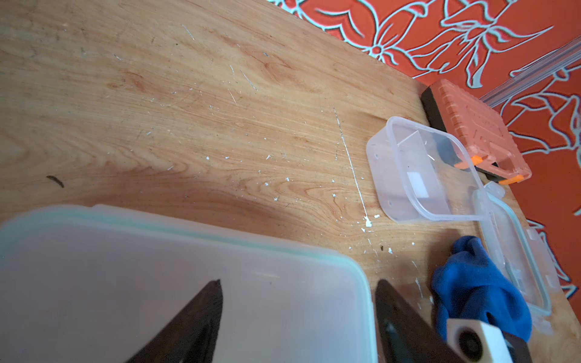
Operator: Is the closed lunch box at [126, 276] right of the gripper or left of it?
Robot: left
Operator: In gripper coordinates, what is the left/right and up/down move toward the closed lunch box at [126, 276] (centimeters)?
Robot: 11.7 centimeters to the left / 3.4 centimeters down
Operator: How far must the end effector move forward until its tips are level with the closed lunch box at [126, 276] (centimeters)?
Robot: 3.4 centimeters
